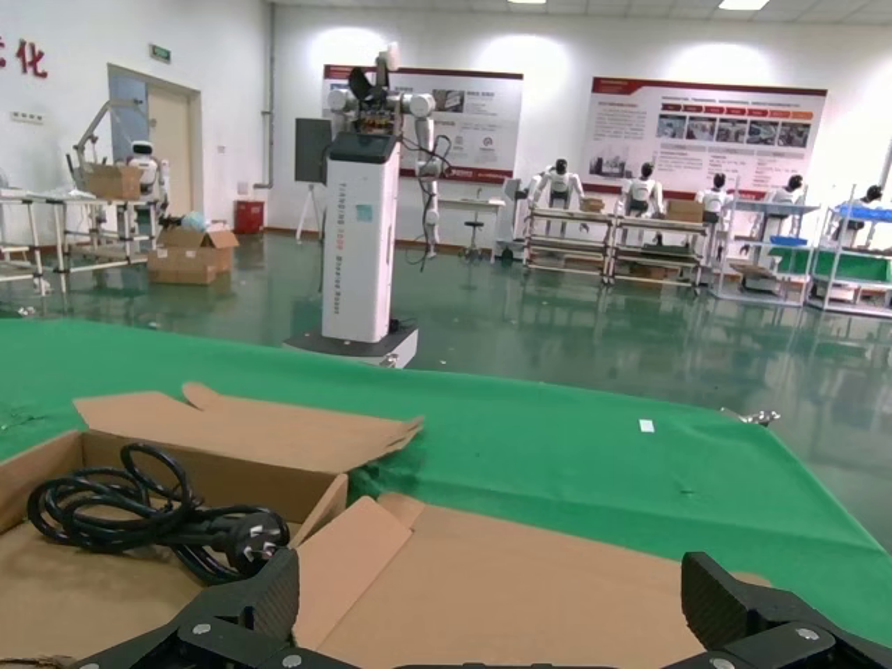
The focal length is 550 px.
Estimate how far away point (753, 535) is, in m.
0.483
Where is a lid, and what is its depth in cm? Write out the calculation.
Pixel: (286, 435)
Edge pixels: (79, 398), (394, 450)
Size in pixels = √((394 - 79)² + (450 - 398)²) = 319 px
Physical size ≈ 32.3 cm
Depth = focal length × physical size / size in pixels = 550 × 32.3 / 319 = 55.7 cm
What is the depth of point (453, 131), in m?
6.511
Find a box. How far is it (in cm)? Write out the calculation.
Pixel: (109, 181)
Edge pixels: (86, 180), (137, 183)
Size in pixels = √((137 - 86)² + (183 - 180)²) = 51 px
Physical size ≈ 42.0 cm
Depth = focal length × physical size / size in pixels = 550 × 42.0 / 51 = 452.9 cm
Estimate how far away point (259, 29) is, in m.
6.745
